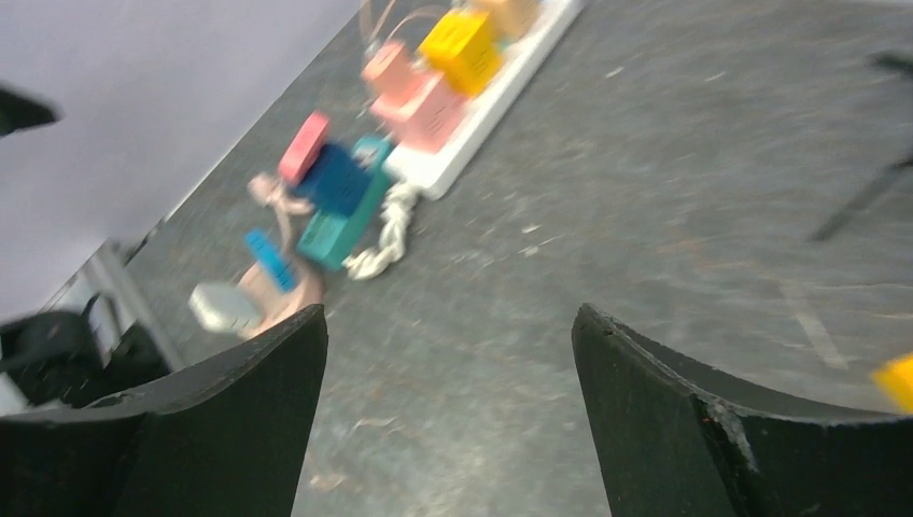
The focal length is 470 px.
(1) A caption banner slides in from one edge of the photo. From which edge, top or bottom, must it come to cover the pink block at (299, 156) before the white plug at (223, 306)?
Solution: top
(2) In pixel coordinates where y counts downward from the top row, which of the white plug or the pink block at (299, 156) has the larger y value?
Solution: the white plug
(3) In the camera image, which side of the pink block at (299, 156), left or right, is the one nearer the gripper?
Solution: right
